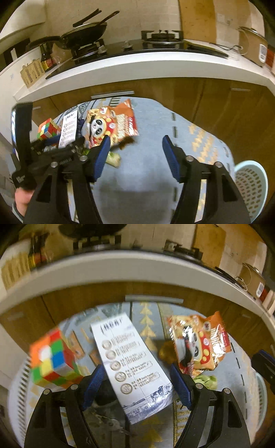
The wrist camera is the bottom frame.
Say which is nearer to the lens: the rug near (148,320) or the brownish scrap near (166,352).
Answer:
The brownish scrap.
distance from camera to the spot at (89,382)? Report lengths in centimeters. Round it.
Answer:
Roughly 8 centimeters.
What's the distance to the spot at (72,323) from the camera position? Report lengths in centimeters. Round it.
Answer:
Roughly 18 centimeters.
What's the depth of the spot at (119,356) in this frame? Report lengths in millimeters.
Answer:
Roughly 113 millimeters.
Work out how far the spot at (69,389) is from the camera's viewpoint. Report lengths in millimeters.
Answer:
Roughly 63 millimeters.
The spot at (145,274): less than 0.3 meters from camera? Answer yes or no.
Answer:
Yes.
